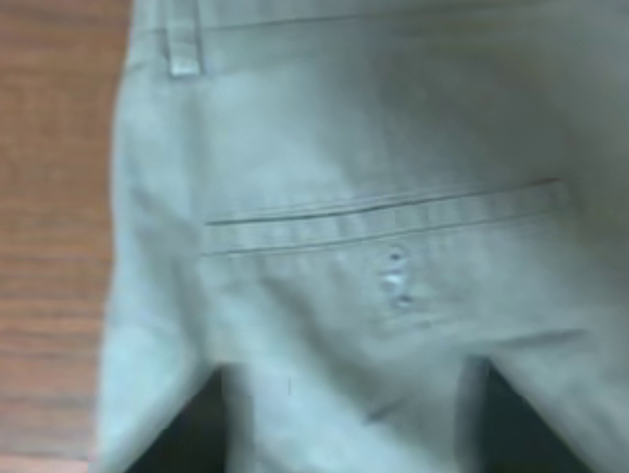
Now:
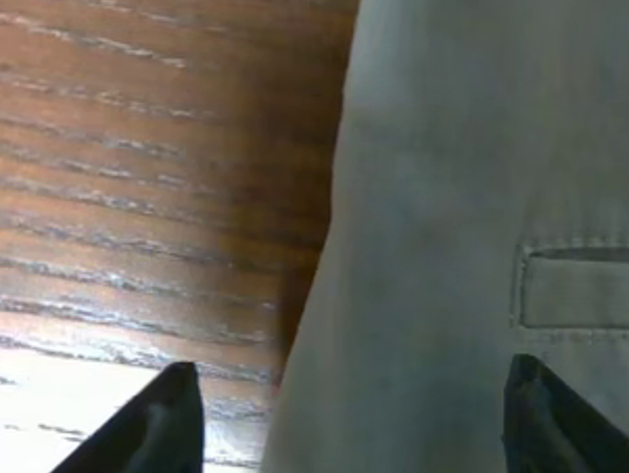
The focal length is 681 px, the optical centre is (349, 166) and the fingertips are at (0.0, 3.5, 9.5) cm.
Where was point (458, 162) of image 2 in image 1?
[158, 201]
